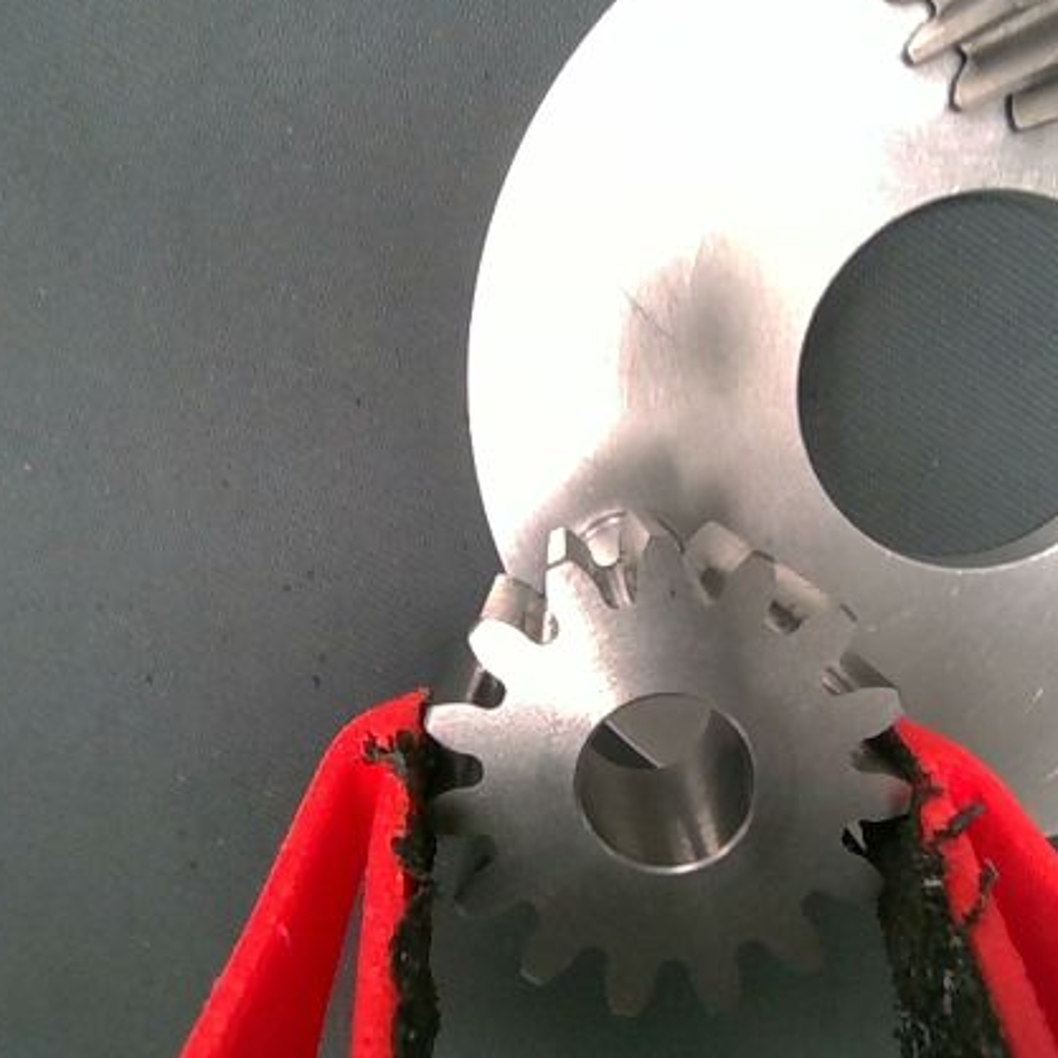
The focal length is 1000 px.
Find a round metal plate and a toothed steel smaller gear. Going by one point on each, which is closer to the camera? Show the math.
Round metal plate: pixel (734, 128), depth ~ 12.6 cm
Toothed steel smaller gear: pixel (678, 754), depth ~ 9.6 cm
Depths: 9.6 < 12.6
Answer: toothed steel smaller gear
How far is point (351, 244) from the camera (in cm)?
13.3
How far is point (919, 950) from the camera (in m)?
0.078
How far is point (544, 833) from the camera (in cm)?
8.4
